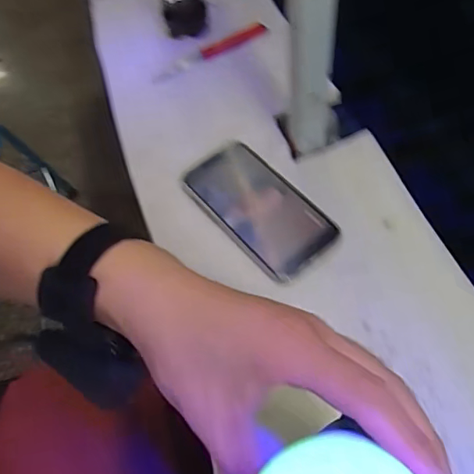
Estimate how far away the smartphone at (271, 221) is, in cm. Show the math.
Edges: (208, 156), (312, 260)
Real size across the line of sight ≈ 14.4 cm
Apparent size = √((312 − 208)² + (260 − 156)²) = 147 px
Focal length ≈ 510 px
Depth = focal length × real size / apparent size = 510 × 14.4 / 147 = 50.0 cm
